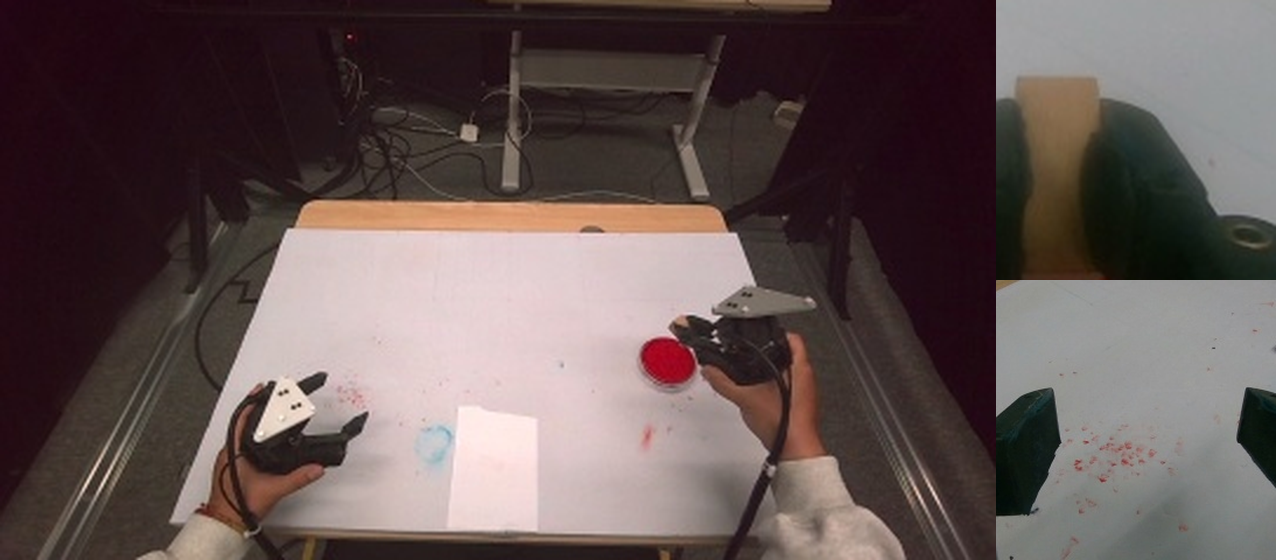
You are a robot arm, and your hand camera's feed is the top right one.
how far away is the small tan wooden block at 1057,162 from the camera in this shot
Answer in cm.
Roughly 9.5 centimeters from the viewpoint.
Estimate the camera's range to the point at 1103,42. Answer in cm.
Estimated at 28.5 centimeters.
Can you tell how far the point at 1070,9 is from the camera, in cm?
Estimated at 29.1 centimeters.
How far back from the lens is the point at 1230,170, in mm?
The point at 1230,170 sits about 265 millimeters away.
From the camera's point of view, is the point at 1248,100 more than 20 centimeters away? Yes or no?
Yes
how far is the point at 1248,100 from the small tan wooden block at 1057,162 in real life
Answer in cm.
Around 21.0 centimeters, point to point.
